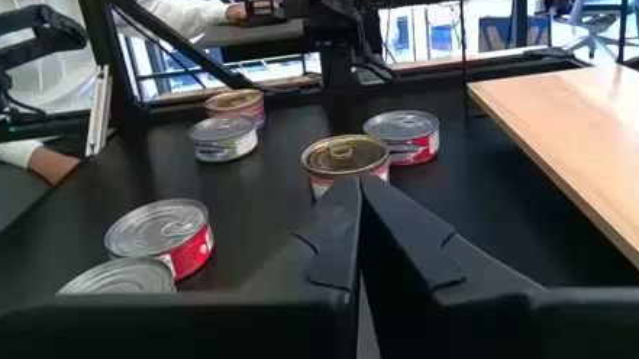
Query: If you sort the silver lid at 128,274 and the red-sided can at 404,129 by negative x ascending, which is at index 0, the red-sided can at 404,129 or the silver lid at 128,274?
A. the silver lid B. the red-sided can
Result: B. the red-sided can
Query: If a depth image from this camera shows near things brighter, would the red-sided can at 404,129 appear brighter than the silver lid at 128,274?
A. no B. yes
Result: A. no
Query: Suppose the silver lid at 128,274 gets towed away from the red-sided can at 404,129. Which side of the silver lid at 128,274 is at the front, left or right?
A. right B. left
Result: B. left
